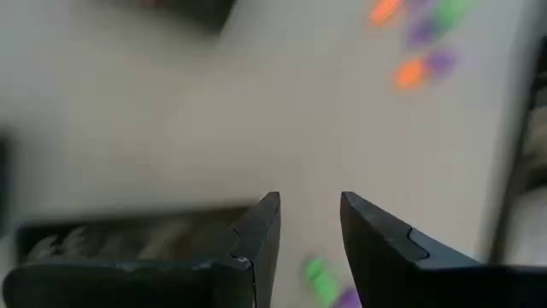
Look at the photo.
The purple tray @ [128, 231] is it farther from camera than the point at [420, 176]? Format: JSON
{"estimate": false}
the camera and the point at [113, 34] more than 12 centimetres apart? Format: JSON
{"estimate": true}
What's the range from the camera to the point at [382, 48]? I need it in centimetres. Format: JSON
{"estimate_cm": 25.9}
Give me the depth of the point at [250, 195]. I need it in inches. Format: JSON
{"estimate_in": 9.6}
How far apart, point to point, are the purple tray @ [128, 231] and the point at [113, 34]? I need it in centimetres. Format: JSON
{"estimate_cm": 16.6}
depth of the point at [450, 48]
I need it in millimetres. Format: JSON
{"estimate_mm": 266}
